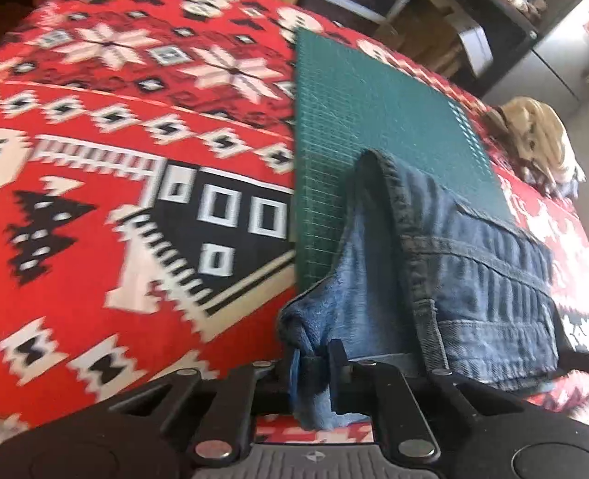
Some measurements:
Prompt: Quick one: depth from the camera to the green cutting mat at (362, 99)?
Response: About 0.361 m.

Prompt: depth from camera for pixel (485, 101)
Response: About 1.393 m.

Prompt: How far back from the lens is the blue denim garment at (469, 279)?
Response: About 0.213 m.

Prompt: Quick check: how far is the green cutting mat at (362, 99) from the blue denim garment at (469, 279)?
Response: About 0.242 m.

